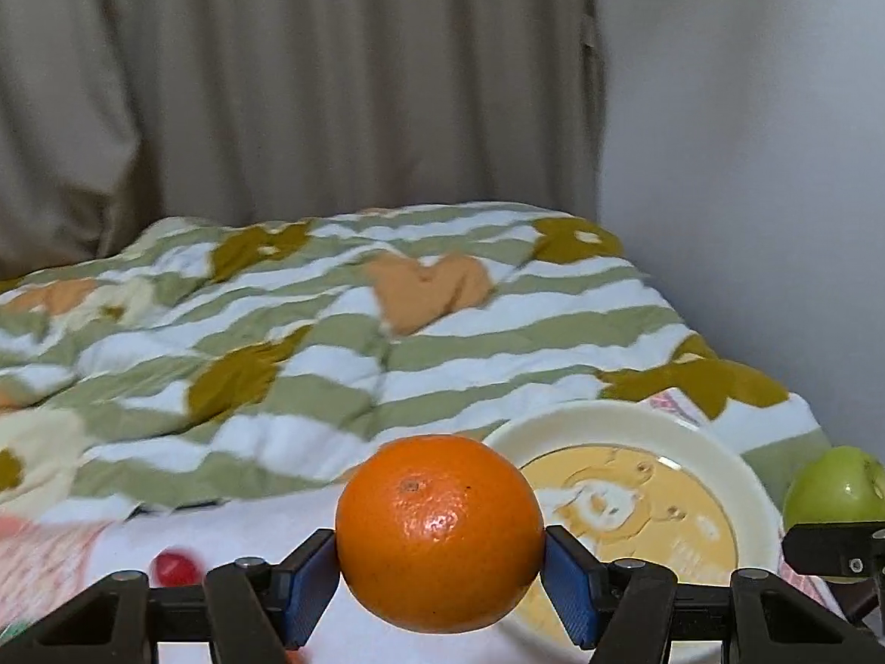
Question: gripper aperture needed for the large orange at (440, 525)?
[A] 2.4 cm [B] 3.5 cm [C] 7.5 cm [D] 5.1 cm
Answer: [D] 5.1 cm

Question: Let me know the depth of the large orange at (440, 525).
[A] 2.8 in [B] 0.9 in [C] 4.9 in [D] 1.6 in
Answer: [C] 4.9 in

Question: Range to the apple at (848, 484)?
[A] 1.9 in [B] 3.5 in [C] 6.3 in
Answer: [C] 6.3 in

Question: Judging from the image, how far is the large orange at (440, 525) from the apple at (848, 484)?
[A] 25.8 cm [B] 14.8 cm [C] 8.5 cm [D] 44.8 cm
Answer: [B] 14.8 cm

